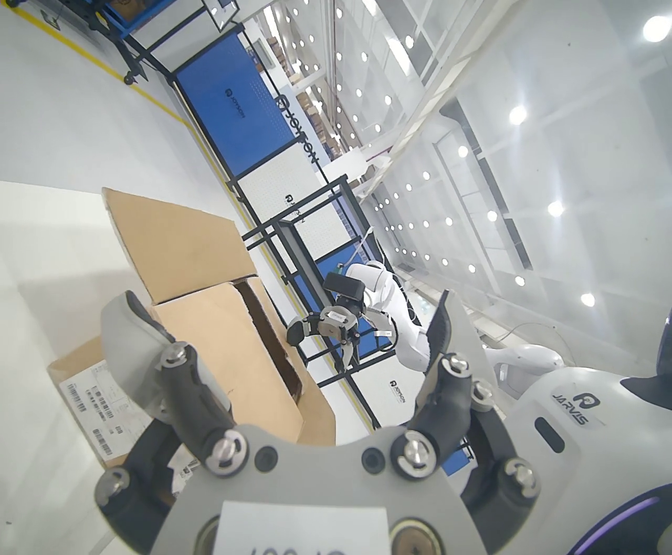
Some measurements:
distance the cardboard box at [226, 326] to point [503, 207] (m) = 5.71
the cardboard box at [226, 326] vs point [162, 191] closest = cardboard box at [226, 326]
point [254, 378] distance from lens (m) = 0.33
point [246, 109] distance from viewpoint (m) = 3.02
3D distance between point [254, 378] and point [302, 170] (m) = 3.16
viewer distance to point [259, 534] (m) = 0.04
